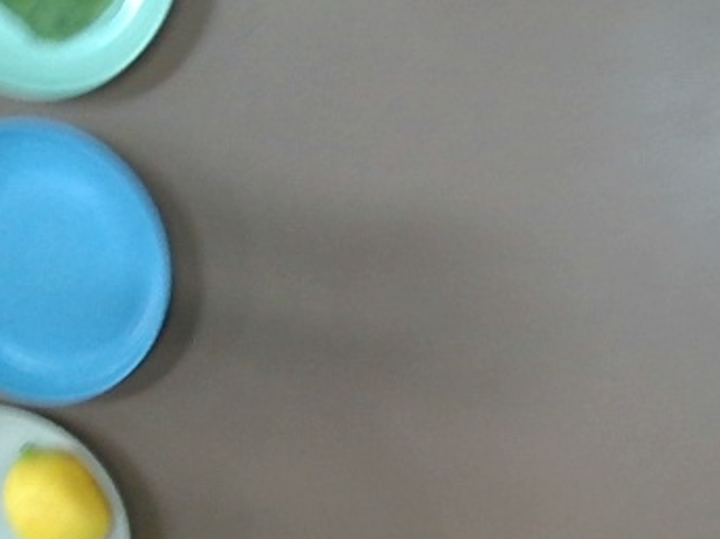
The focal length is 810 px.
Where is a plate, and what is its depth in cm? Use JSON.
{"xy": [34, 236], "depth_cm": 57.7}
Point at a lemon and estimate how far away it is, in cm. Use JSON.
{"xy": [57, 506], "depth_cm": 56.7}
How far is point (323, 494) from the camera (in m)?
0.60
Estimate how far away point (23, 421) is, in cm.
60.8
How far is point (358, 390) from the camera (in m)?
0.58
